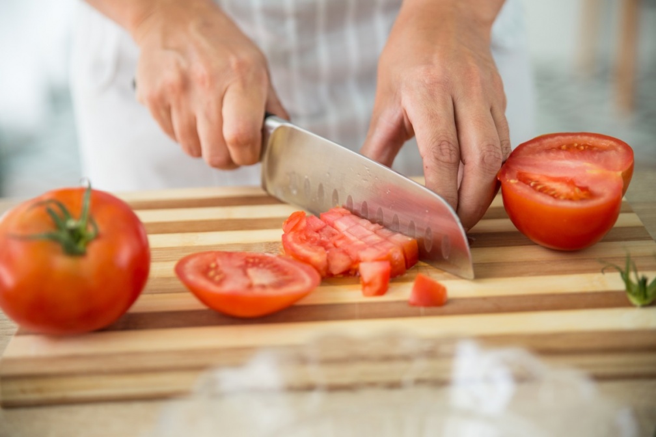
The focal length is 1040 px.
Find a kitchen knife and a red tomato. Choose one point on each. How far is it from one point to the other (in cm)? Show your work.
Kitchen knife: pixel (360, 192), depth ≈ 67.2 cm
Red tomato: pixel (246, 281), depth ≈ 58.4 cm
Offset across the image ≈ 8.5 cm
Depth offset = 67.2 − 58.4 = 8.8 cm
Distance = √(offset across the image² + depth offset²) = √(8.5² + 8.8²) = 12.2 cm
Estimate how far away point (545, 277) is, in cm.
61.4
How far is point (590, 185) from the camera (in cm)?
62.8
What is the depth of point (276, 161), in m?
0.740
